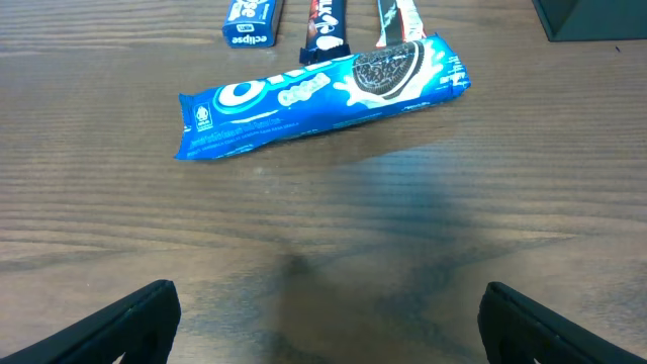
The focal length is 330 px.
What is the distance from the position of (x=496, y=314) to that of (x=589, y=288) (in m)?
0.123

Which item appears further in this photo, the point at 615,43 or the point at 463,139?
the point at 615,43

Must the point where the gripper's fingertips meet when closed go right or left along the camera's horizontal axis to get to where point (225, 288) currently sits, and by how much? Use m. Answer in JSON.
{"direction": "left", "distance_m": 0.054}

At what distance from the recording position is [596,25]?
23.5cm

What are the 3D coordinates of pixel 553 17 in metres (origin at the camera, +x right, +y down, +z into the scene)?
(0.175, -0.127, 0.249)

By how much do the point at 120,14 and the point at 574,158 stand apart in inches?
15.40

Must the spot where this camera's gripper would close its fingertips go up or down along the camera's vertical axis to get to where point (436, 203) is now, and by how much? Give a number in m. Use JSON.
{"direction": "up", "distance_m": 0.021}

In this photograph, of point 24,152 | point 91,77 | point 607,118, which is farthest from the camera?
point 91,77

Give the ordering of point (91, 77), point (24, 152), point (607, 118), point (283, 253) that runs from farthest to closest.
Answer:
point (91, 77) > point (24, 152) > point (607, 118) > point (283, 253)

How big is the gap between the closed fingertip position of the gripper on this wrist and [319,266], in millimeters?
88

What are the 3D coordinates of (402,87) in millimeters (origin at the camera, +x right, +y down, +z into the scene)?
(46, -57, 196)

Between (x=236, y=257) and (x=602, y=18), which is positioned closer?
(x=236, y=257)

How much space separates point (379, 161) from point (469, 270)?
3.25 inches

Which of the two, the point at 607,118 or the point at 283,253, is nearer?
the point at 283,253

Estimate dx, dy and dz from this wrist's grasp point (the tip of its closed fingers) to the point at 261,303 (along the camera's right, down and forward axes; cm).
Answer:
(-3.3, 3.1, 8.0)

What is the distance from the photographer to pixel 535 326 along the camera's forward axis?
0.071 m

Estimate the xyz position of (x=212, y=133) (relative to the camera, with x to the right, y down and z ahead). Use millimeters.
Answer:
(-66, -29, 193)

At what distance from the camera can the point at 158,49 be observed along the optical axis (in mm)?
279

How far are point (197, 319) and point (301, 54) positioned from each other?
0.193 metres

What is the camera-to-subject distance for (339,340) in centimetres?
16.4

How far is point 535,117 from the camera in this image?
0.219 meters

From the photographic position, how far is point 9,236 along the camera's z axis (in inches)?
8.08

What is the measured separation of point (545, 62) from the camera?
0.792ft

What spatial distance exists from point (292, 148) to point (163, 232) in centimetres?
9.6

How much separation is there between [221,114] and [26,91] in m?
0.202

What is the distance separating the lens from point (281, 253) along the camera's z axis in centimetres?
18.8

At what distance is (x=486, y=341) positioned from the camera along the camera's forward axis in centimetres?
9.2
